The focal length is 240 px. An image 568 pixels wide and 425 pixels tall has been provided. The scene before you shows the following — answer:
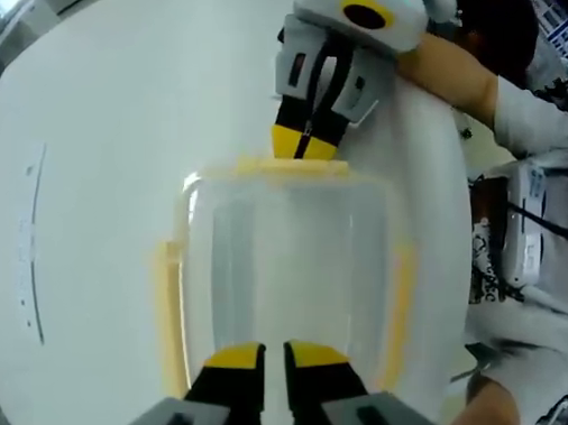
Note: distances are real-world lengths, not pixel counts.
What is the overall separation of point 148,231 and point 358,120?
201 mm

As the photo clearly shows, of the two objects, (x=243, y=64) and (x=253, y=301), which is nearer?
(x=253, y=301)

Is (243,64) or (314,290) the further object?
(243,64)

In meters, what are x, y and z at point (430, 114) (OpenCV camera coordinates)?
(0.178, -0.122, 0.230)

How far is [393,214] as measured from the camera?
0.685 feet

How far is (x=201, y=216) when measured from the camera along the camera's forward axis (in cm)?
19.9

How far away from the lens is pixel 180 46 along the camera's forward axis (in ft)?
0.74

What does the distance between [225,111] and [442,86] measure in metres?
0.26

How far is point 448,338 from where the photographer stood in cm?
19.5

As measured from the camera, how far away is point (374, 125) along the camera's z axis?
0.724 feet

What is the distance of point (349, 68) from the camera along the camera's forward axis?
140 mm

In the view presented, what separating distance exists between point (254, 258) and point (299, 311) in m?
0.06

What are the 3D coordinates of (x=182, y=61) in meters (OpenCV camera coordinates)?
(-0.117, -0.186, 0.222)

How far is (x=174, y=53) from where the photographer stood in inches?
8.82

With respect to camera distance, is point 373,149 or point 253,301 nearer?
point 253,301

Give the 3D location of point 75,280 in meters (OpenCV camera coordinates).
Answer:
(-0.235, 0.072, 0.181)

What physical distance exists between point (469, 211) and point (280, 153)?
0.23 metres

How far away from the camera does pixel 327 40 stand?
0.13 meters

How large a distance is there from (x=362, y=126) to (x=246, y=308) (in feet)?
0.68

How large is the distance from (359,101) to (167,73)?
0.718ft

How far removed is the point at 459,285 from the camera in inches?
8.02
